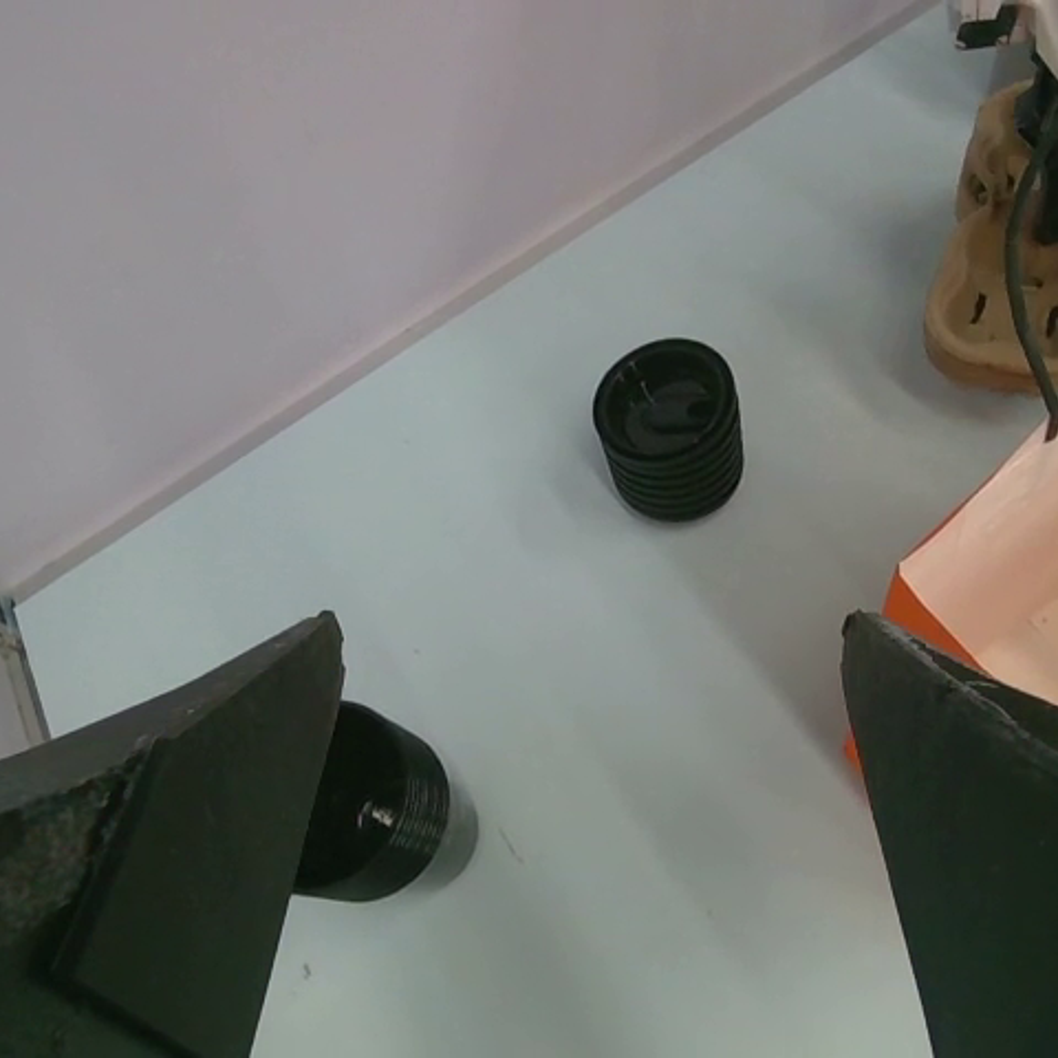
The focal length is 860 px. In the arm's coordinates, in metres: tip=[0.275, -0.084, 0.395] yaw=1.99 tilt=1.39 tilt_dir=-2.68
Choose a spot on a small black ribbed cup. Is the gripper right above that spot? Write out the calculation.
Small black ribbed cup: at (666, 417)
Spot straight below the gripper: (748, 893)
Gap right in the image ~ -0.022 m
Gap up in the image ~ 0.273 m
Image right, in the arm's axes = (cos(yaw), sin(yaw)) = (cos(1.99), sin(1.99)) = (-0.407, 0.913)
Image up, in the arm's axes = (-sin(yaw), cos(yaw)) = (-0.913, -0.407)
Move = gap right * image right + gap up * image up = -0.022 * (-0.407, 0.913) + 0.273 * (-0.913, -0.407) = (-0.240, -0.131) m
Goal = tip + move = (0.275, -0.084) + (-0.240, -0.131) = (0.035, -0.215) m
Length of the move = sqrt((-0.240)**2 + (-0.131)**2) = 0.273 m
Lined up (within 0.02 m)? 0.273 >= 0.02, so no
